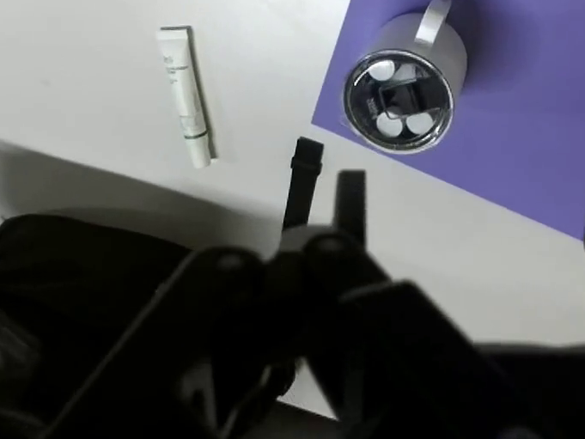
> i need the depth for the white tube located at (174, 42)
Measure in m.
0.600 m
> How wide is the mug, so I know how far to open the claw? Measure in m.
0.075 m
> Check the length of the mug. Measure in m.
0.116 m
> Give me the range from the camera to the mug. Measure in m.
0.470 m
